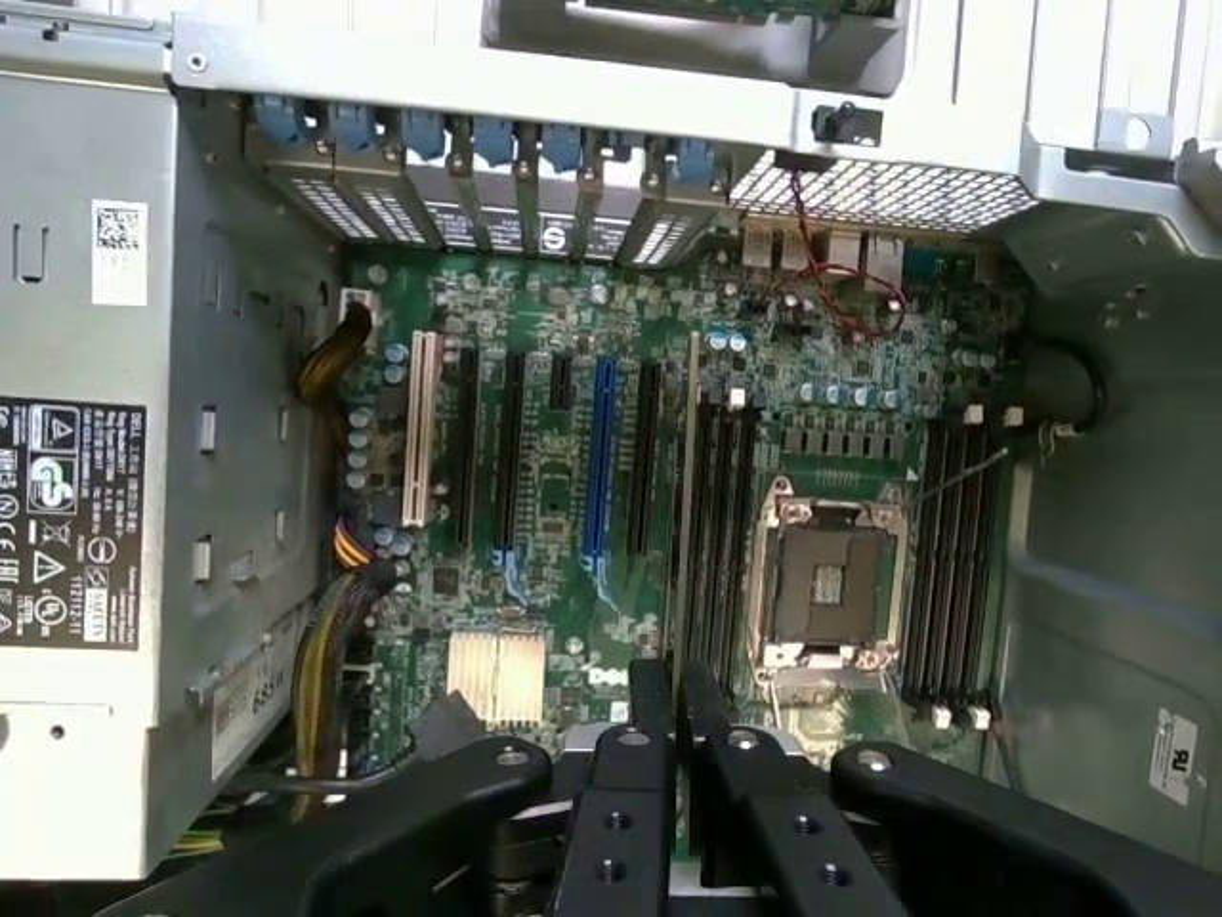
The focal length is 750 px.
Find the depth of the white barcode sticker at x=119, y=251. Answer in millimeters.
189 mm.
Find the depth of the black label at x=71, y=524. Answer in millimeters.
193 mm.
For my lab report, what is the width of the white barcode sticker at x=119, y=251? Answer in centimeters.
1.3 cm.
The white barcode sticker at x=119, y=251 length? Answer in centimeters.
2.6 cm.
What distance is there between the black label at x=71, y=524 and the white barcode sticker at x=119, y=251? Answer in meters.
0.071 m.
